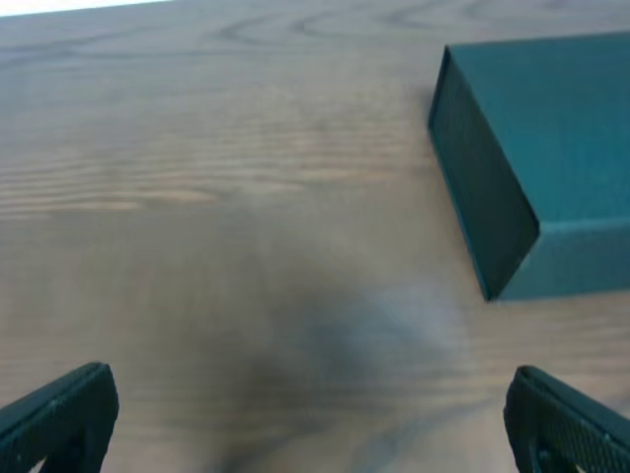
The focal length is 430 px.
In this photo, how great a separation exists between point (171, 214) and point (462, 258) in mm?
227

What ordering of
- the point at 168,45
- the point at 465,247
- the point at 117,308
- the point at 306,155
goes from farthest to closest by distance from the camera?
the point at 168,45, the point at 306,155, the point at 465,247, the point at 117,308

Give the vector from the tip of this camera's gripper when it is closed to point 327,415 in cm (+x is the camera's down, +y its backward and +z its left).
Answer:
(7.2, -15.6, -1.0)

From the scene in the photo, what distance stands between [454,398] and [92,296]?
0.827 ft

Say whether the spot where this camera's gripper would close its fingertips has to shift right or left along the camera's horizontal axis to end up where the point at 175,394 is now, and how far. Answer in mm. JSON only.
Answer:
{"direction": "left", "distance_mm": 83}

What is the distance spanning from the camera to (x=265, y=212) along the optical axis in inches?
13.36

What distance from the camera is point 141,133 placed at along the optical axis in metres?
0.398

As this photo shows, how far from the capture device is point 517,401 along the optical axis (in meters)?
0.091

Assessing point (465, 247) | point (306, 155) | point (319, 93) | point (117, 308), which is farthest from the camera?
point (319, 93)

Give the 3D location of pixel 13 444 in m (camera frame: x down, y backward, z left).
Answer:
(0.032, -0.064, 0.046)

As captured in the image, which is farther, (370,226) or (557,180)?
(370,226)

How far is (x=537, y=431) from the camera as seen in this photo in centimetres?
8.3

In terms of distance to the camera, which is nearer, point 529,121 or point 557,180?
point 557,180

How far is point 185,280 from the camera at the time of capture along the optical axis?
0.305 meters

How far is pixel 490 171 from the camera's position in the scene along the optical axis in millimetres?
266

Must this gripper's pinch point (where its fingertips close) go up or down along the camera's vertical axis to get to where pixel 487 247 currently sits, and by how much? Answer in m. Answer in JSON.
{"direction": "up", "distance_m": 0.026}

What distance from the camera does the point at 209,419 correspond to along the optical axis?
25.1 cm

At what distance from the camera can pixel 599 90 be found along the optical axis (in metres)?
0.279

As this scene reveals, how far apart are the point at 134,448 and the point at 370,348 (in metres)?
0.152

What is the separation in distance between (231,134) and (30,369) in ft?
0.797

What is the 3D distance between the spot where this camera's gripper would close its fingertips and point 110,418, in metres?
0.045

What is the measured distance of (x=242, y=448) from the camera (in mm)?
242

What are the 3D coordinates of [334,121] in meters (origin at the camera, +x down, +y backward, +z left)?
(-0.107, -0.399, -0.018)

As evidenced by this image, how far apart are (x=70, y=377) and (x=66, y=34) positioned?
0.563 m

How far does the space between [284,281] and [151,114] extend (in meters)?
0.232

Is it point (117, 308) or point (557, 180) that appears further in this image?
point (117, 308)

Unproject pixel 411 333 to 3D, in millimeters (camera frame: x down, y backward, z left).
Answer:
(63, -279, -63)
